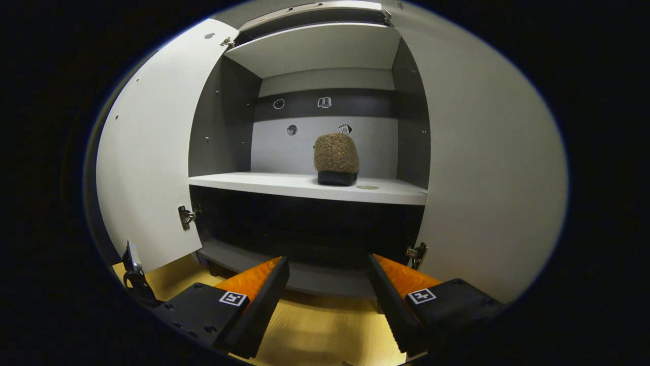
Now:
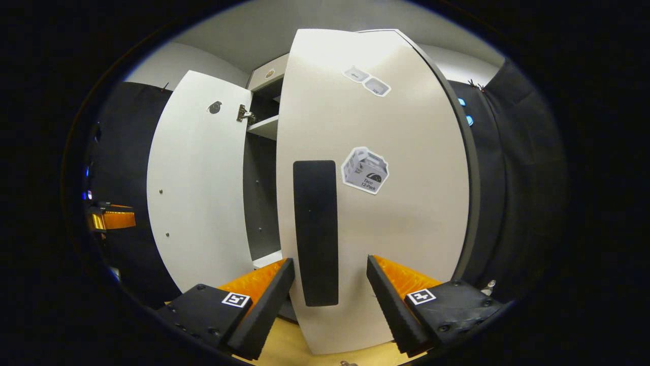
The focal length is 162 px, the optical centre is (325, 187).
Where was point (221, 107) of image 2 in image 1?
[213, 36]
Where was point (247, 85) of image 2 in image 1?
[238, 27]
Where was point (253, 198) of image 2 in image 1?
[208, 104]
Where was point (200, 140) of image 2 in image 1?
[187, 48]
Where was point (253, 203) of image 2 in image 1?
[207, 108]
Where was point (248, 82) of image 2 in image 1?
[237, 23]
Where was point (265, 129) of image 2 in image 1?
[240, 50]
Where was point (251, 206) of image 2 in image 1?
[204, 111]
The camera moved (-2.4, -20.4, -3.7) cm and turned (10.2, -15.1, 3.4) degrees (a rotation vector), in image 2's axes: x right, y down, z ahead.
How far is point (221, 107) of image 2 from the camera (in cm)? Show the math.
Match in image 1: (213, 36)
Lens distortion: too large to triangulate
Depth by eye ≈ 30.8 cm
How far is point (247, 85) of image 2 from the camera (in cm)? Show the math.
Match in image 1: (238, 27)
Lens distortion: too large to triangulate
Depth by eye ≈ 39.6 cm
